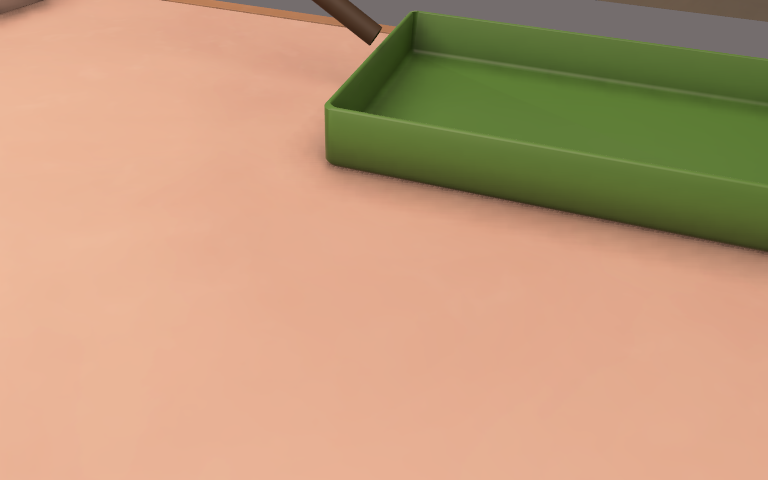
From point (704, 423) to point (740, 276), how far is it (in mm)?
132

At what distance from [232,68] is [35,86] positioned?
18.5cm

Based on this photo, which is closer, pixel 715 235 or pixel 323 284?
pixel 323 284

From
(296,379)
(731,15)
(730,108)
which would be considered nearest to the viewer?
(296,379)

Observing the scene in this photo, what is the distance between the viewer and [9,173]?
38.6 centimetres

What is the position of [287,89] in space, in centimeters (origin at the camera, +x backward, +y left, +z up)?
(-52.9, 9.7, 15.1)

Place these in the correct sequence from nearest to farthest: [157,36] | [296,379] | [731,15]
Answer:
1. [296,379]
2. [157,36]
3. [731,15]

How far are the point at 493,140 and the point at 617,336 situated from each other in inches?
5.97

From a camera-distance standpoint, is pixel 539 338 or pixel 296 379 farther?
pixel 539 338

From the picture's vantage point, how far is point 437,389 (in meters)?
0.259

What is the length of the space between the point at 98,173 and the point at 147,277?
0.132m

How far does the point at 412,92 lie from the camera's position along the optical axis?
53.0 centimetres

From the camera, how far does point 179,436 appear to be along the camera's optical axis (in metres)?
0.232

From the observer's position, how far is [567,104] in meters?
0.528

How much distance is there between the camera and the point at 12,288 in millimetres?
296

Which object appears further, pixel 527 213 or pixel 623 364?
pixel 527 213

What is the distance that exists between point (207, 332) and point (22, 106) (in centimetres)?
34.2

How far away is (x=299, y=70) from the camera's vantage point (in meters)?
0.570

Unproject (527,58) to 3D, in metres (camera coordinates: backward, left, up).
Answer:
(-0.591, -0.161, 0.204)

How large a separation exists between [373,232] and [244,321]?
0.356 ft

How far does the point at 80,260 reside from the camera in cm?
31.7

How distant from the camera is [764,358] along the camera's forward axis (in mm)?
286

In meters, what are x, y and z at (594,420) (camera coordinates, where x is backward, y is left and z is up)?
(-0.250, -0.100, -0.086)
